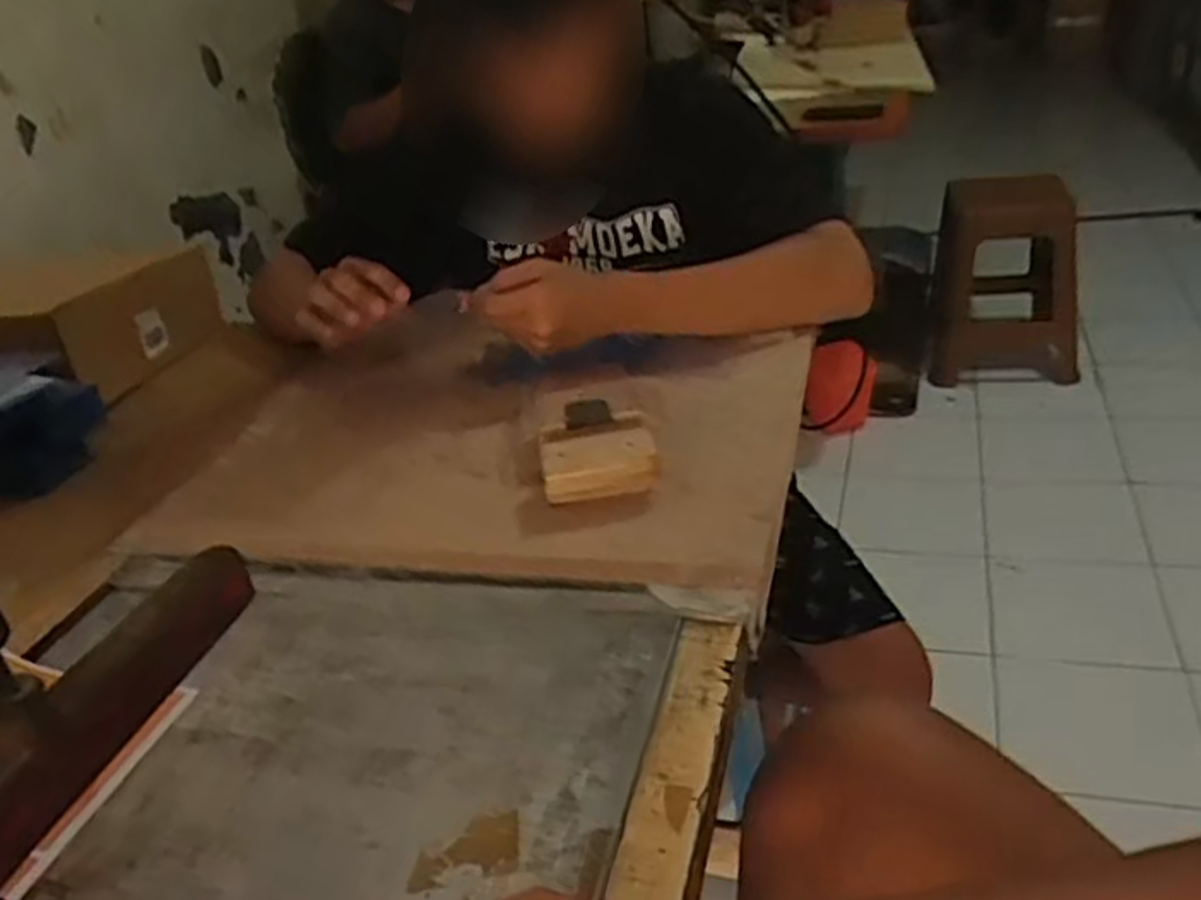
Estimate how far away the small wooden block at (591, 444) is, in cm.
71.1
